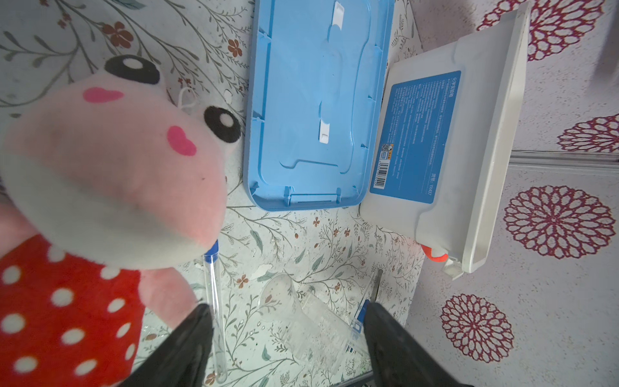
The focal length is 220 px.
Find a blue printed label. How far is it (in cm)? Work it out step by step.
Position in the image: (422, 100)
Edges: (383, 125), (446, 138)
Span in the image = sqrt((446 - 383)**2 + (138 - 125)**2) = 64 px
Actual span ~ 9.9 cm
Depth = focal length * actual span / span in the image = 220 * 9.9 / 64 = 34.0 cm
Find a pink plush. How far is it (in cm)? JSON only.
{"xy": [112, 165], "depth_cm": 9.5}
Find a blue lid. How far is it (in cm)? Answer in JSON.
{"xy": [321, 42], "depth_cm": 26.9}
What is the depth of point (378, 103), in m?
0.367
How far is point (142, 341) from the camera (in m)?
0.191
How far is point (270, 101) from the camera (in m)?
0.235
